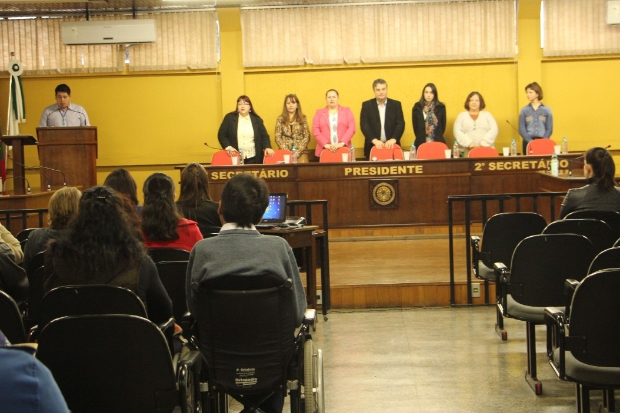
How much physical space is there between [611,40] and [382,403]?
8.95 m

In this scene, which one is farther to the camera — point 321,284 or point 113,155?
point 113,155

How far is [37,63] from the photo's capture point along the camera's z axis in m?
11.1

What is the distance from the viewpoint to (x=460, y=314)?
5.71 m

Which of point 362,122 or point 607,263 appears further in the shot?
point 362,122

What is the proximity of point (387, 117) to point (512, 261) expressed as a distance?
21.9 feet

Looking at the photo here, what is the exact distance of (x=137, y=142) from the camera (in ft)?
37.4

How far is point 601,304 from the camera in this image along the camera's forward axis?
279 cm

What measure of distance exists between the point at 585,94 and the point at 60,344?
411 inches

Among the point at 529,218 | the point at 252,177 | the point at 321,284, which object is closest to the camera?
the point at 252,177

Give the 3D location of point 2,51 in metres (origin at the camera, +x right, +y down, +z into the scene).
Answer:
(-4.58, -2.30, 11.04)

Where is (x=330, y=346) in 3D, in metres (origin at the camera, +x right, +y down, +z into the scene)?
(0.14, 0.92, 4.93)

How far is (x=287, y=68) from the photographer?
36.8 ft

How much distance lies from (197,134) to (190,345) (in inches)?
346

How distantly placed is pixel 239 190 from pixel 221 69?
8.64 meters

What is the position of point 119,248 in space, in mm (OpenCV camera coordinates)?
(-698, 153, 2739)

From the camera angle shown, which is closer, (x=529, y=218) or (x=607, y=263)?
(x=607, y=263)

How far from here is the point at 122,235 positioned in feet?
9.05

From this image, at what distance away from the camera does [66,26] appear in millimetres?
10157

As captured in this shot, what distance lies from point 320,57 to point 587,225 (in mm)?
7293

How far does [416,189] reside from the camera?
29.2 feet

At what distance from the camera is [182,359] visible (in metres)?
2.59

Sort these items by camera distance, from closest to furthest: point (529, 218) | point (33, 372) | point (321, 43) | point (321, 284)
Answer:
point (33, 372), point (529, 218), point (321, 284), point (321, 43)
